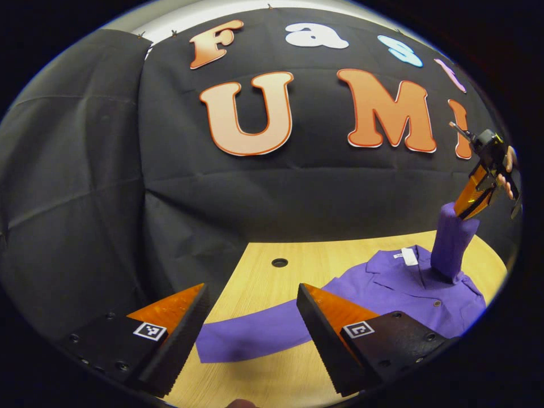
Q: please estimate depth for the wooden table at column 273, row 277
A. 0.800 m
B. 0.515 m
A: B
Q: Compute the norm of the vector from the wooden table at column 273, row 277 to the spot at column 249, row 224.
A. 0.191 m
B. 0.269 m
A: B
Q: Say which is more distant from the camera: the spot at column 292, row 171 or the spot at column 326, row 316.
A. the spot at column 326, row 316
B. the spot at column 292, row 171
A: B
